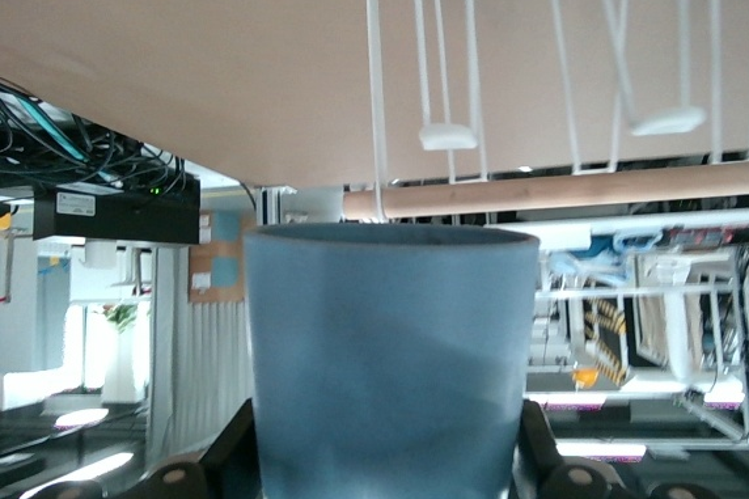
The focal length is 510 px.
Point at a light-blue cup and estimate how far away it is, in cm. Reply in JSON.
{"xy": [390, 330], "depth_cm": 10.0}
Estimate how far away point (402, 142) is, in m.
0.712
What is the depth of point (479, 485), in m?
0.117
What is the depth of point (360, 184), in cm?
95.5
